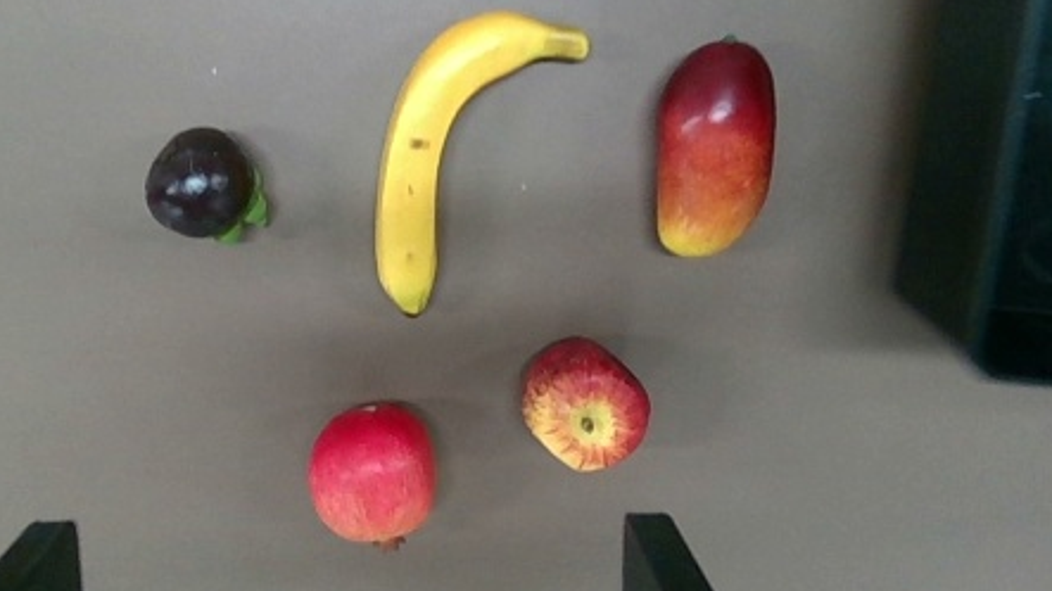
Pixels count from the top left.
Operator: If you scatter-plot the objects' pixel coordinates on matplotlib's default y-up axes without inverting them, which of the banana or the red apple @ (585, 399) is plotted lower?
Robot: the banana
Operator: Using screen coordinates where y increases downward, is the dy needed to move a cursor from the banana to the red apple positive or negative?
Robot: positive
